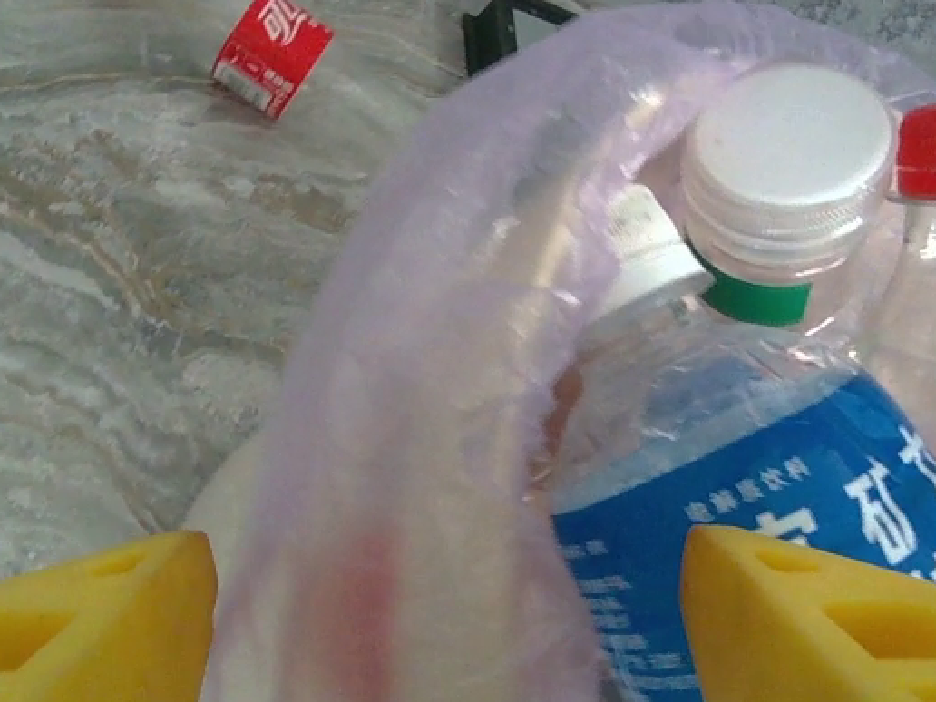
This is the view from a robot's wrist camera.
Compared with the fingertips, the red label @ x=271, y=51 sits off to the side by 9.6 centimeters left.
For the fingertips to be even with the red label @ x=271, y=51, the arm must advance 34.2 centimeters.
